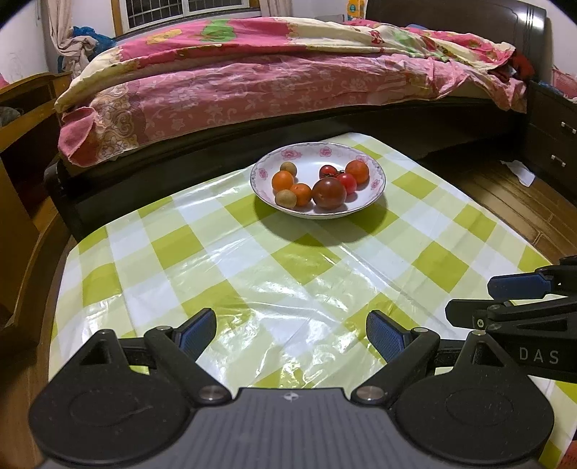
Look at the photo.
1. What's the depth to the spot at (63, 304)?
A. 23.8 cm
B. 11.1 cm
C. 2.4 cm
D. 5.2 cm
A.
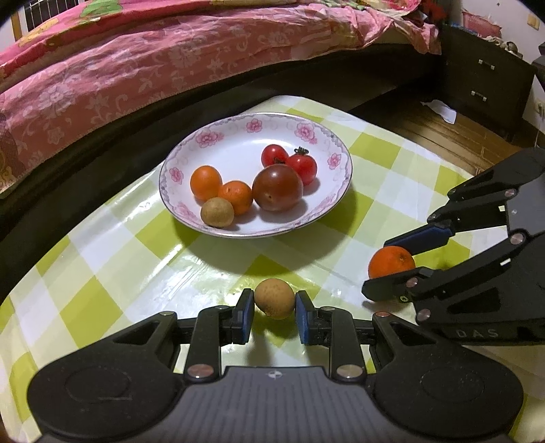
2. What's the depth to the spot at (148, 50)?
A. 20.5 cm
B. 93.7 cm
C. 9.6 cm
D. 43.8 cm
A.
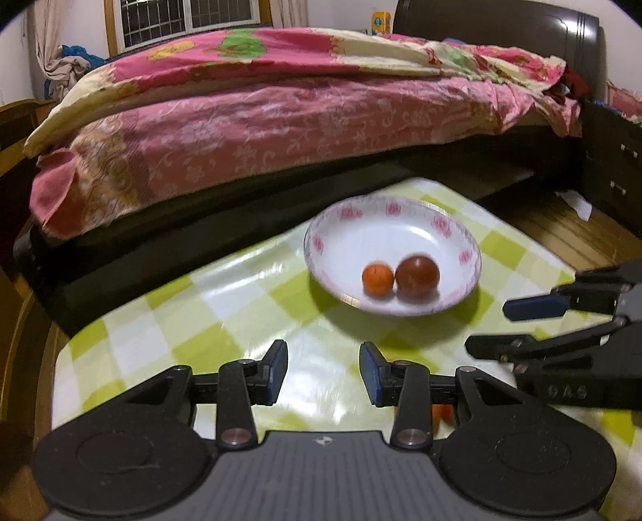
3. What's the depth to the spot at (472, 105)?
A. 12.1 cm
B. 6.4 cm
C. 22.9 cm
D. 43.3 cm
D.
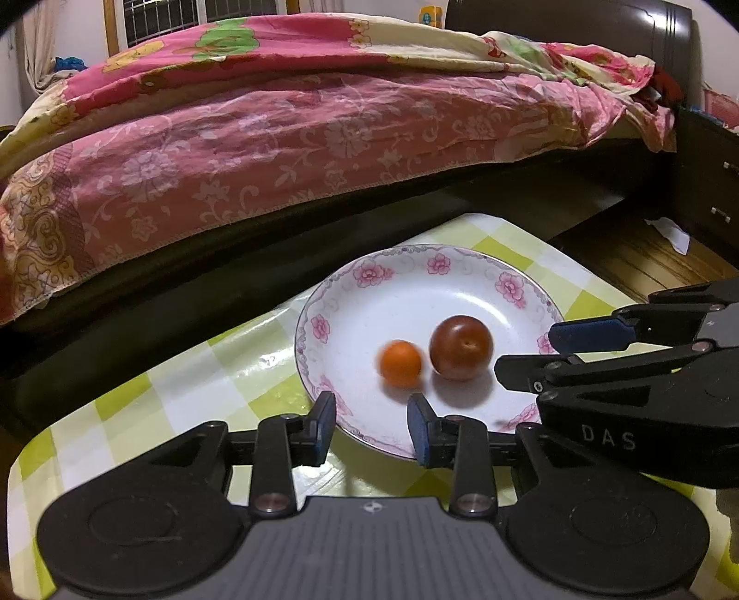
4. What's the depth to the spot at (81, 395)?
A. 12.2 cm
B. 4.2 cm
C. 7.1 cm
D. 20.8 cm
D.
